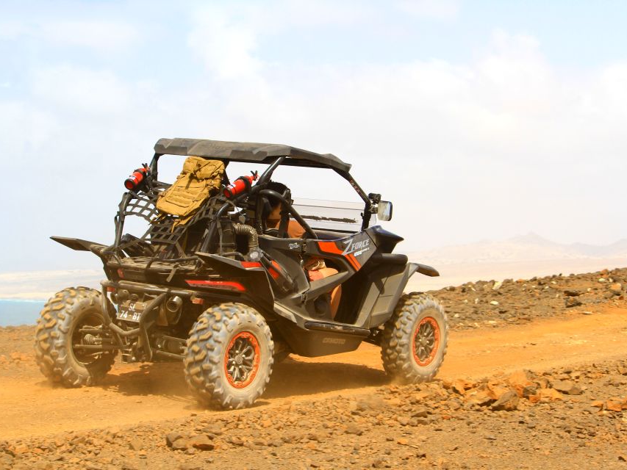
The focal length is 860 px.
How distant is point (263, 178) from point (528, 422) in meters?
3.53

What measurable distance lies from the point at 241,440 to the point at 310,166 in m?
4.07

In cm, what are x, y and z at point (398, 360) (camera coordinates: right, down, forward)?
(100, 147, 998)

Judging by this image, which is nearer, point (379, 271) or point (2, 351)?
point (379, 271)

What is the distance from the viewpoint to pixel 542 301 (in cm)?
1732

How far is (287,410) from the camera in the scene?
7.88m

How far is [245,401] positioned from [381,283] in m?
2.79

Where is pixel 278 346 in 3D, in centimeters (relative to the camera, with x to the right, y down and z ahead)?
(-38, 122, 940)

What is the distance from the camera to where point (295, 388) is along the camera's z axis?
9.88 meters

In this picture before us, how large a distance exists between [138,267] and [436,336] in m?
3.88

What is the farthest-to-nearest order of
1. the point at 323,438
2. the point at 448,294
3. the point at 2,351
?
1. the point at 448,294
2. the point at 2,351
3. the point at 323,438

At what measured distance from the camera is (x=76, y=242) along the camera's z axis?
9.19 m

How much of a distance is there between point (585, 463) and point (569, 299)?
11037 millimetres

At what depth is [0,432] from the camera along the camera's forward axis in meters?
7.25

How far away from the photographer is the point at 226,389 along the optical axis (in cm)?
801

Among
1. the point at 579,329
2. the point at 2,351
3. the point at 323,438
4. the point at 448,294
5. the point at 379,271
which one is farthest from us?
the point at 448,294

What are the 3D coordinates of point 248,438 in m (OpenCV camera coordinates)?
(-0.52, 1.65, 6.91)

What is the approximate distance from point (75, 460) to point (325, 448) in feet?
6.23

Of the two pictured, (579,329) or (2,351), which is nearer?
(2,351)

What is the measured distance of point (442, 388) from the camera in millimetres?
9084

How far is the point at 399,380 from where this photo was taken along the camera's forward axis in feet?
33.2

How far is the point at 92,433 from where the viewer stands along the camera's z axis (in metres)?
6.87
